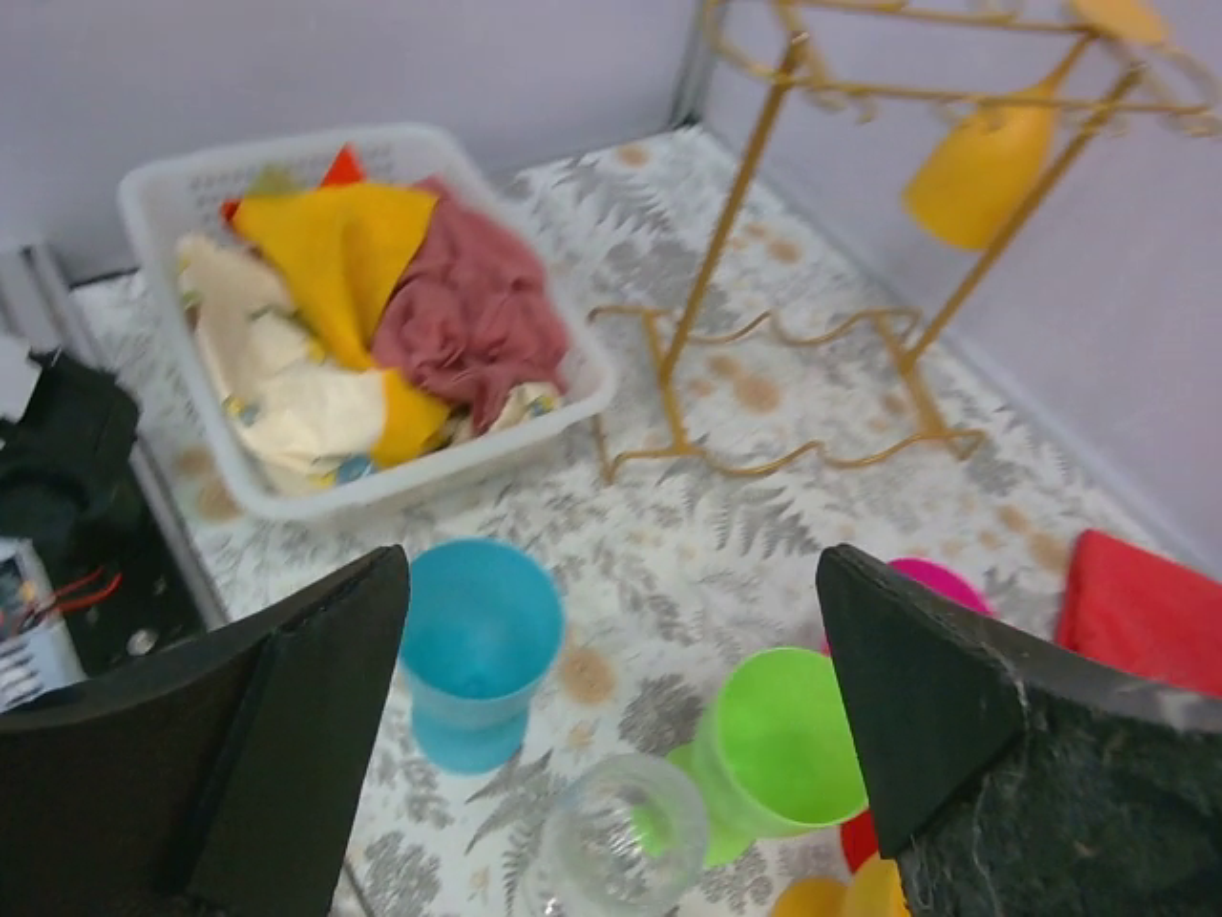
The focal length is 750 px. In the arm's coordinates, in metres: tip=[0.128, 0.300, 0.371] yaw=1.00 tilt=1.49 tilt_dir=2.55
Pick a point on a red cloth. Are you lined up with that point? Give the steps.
Red cloth: pixel (468, 329)
Going straight down, the gripper lands at: (513, 844)
Error right in the image: about -0.062 m
Error up in the image: about 0.317 m
Image right, in the arm's axes = (cos(yaw), sin(yaw)) = (cos(1.00), sin(1.00)) = (0.540, 0.841)
Image up, in the arm's axes = (-sin(yaw), cos(yaw)) = (-0.841, 0.540)
Move = error right * image right + error up * image up = -0.062 * (0.540, 0.841) + 0.317 * (-0.841, 0.540) = (-0.300, 0.119) m
Target = tip + move = (0.128, 0.300) + (-0.300, 0.119) = (-0.172, 0.419) m
Length of the move = sqrt((-0.300)^2 + 0.119^2) = 0.323 m
Lined up (within 0.02 m)? 0.323 >= 0.02, so no
